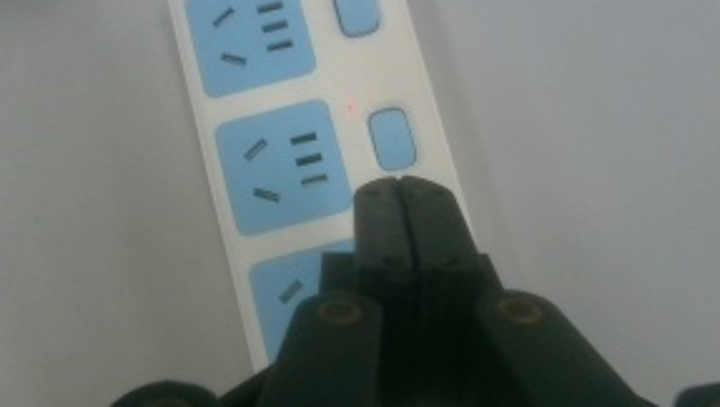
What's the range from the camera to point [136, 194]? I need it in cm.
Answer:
About 18.4 cm.
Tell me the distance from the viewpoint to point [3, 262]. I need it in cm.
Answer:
About 18.0 cm from the camera.
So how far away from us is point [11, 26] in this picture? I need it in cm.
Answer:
Roughly 18.8 cm from the viewpoint.
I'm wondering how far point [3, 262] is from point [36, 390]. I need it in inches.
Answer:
Just about 1.7 in.
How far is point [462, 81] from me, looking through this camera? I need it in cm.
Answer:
About 19.2 cm.
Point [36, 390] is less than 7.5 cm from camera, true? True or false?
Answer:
false
